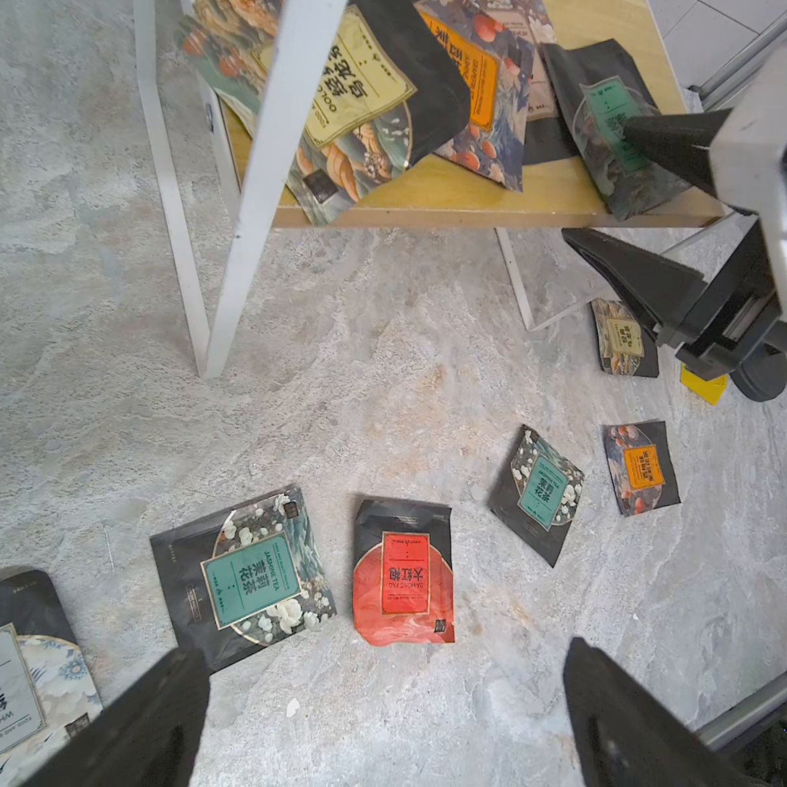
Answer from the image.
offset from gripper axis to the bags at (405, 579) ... Right by 0.4 in, then down by 5.5 in.
